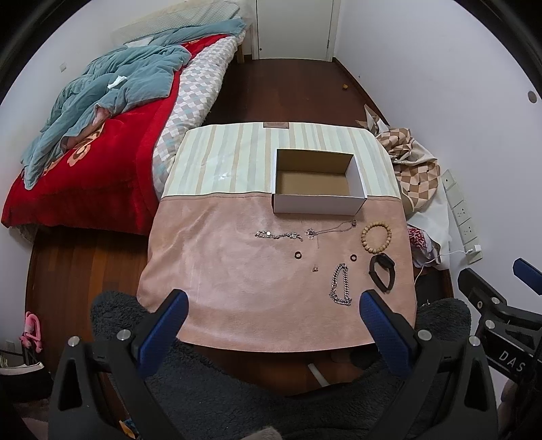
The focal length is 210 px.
depth check: point column 251, row 357 beyond point column 250, row 259?
Yes.
Tell me how far into the scene point column 293, row 297 sits, measured from the camera. A rough figure will do.
14 inches.
Find which of point column 418, row 252 and point column 311, row 97 lies farther from the camera.
Point column 311, row 97.
